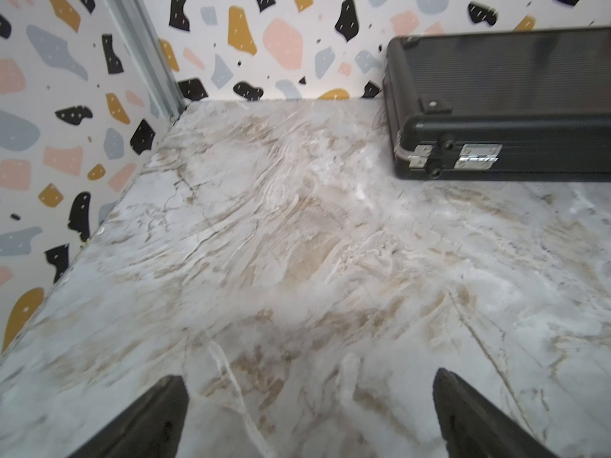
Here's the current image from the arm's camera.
Identify whether the shut black hard case at column 536, row 104 is left or right of the gripper in the image. Reply in plain English. -> Right, I think.
How much further along its pointing direction must the tool tip go to reach the level of the shut black hard case at column 536, row 104? Reply in plain English. -> Roughly 190mm ahead of the tips.
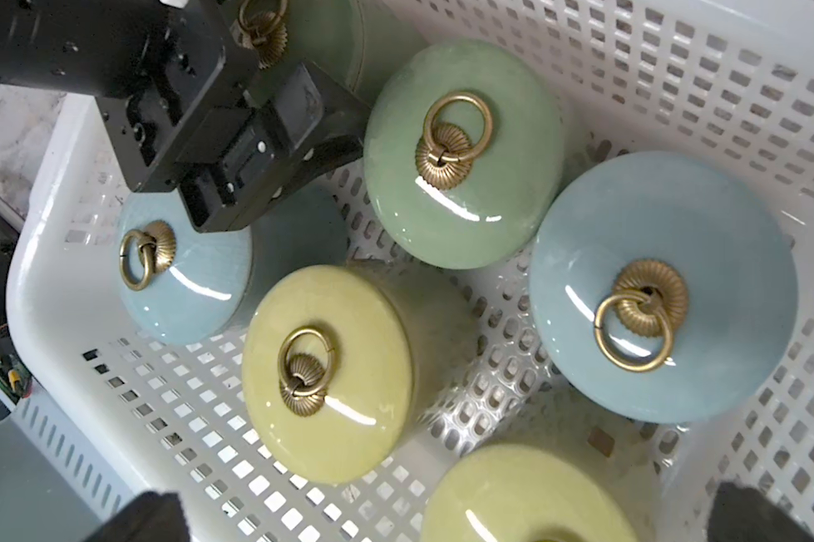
Identify whether the lid is left or right of the gripper in the image. Reply in plain English. -> Left, I think.
How much further along its pointing direction must the tool tip go to reach the level of the green neighbour? Reply in plain English. -> Roughly 117mm ahead of the tips.
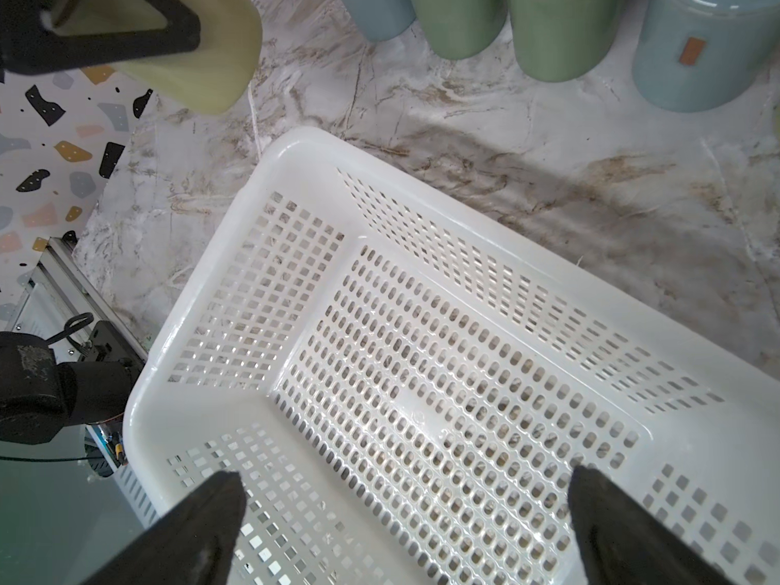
Identify whether the yellow-green tea canister at column 226, row 60 is left or right of the gripper in the image. Reply in plain English. -> Left, I think.
How much further along its pointing direction must the tool tip go to reach the level of the white lattice basket at column 296, row 143? Reply in plain English. -> Roughly 201mm ahead of the tips.
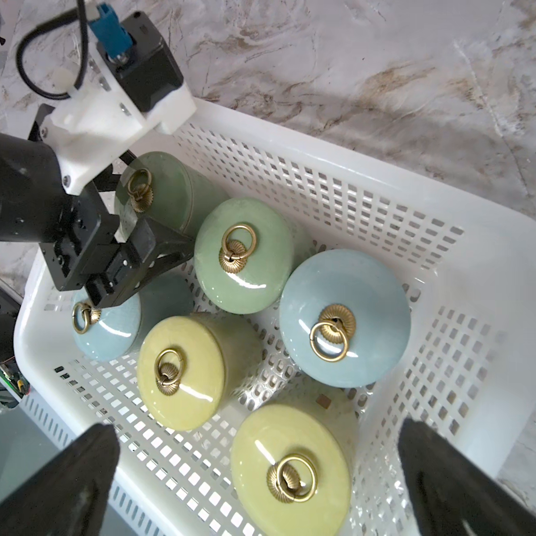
Identify whether the green tea canister at column 171, row 190 is left or right of the gripper in the image. Reply in plain English. -> Left, I think.
How much further along its pointing direction must the tool tip go to reach the level of the green tea canister at column 171, row 190? Reply in plain English. -> Roughly 174mm ahead of the tips.
